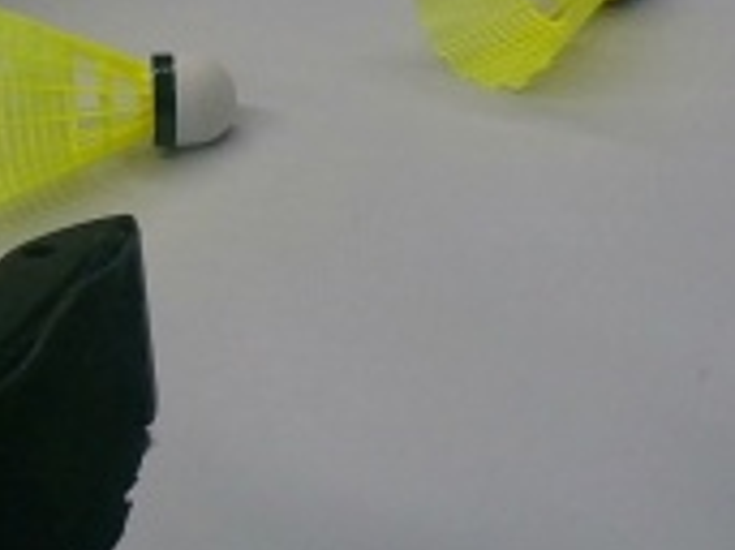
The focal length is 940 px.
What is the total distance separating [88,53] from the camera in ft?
0.853

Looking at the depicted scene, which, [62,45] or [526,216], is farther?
[62,45]

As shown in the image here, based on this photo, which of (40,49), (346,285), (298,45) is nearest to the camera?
(346,285)

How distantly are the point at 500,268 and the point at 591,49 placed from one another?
0.102m

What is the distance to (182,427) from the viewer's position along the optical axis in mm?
198

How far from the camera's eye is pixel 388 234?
23.1cm

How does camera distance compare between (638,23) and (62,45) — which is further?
(638,23)

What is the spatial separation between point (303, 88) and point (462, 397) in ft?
0.460

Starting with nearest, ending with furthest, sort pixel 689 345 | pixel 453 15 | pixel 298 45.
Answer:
1. pixel 689 345
2. pixel 453 15
3. pixel 298 45

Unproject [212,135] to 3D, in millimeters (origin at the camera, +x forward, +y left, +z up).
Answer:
(272, 44, 41)

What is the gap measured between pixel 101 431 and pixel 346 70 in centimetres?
22.7

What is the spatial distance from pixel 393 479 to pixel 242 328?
5.7 cm

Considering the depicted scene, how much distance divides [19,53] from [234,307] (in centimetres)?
9.6

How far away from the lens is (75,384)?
8.0 centimetres

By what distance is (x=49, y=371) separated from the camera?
0.248 ft

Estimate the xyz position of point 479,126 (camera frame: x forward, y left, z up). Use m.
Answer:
(0.259, -0.032, 0.042)

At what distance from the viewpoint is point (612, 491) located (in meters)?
0.166

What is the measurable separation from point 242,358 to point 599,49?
149mm

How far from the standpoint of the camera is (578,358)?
190 mm

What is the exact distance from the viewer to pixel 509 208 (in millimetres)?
230

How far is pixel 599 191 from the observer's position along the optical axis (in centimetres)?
22.8

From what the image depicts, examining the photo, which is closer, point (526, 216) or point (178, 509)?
point (178, 509)

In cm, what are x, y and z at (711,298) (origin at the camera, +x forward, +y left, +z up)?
(19.4, -7.3, -0.5)
